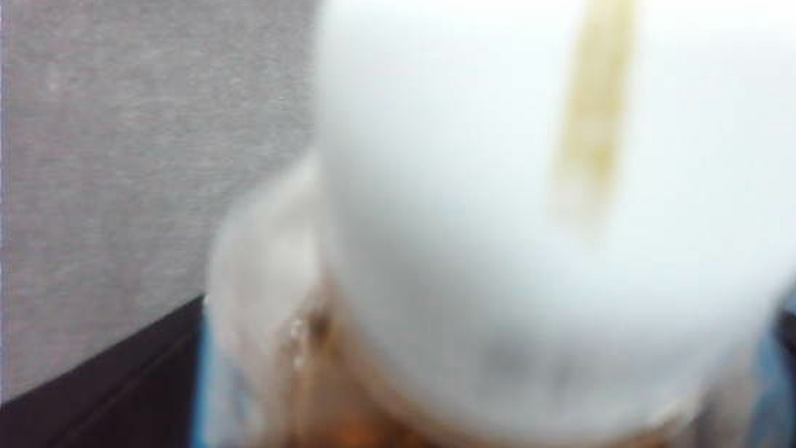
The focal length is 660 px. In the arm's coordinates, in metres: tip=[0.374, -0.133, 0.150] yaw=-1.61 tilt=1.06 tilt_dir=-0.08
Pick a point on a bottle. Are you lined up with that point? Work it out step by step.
Bottle: pixel (592, 67)
Going straight down, the gripper lands at: (459, 417)
Error right in the picture ≈ 0.039 m
Error up in the picture ≈ 0.098 m
Picture right, in the arm's axes = (cos(yaw), sin(yaw)) = (cos(-1.61), sin(-1.61)) = (-0.039, -0.999)
Picture up, in the arm's axes = (-sin(yaw), cos(yaw)) = (0.999, -0.039)
Move = error right * picture right + error up * picture up = 0.039 * (-0.039, -0.999) + 0.098 * (0.999, -0.039) = (0.096, -0.043) m
New position = tip + move = (0.374, -0.133) + (0.096, -0.043) = (0.470, -0.176) m
Length of the move = sqrt(0.096^2 + (-0.043)^2) = 0.105 m
Lined up (within 0.02 m)? 0.105 >= 0.02, so no
